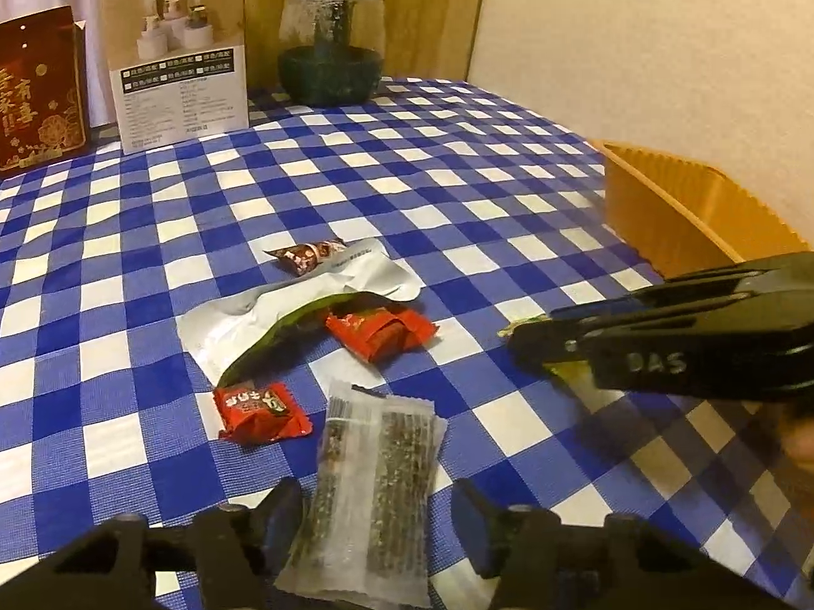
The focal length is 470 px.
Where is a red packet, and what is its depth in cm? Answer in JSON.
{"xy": [375, 335], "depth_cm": 20.8}
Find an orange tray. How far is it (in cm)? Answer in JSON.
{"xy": [688, 216], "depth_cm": 23.9}
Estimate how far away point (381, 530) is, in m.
0.141
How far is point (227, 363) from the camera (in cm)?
19.2
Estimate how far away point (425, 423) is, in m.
0.170
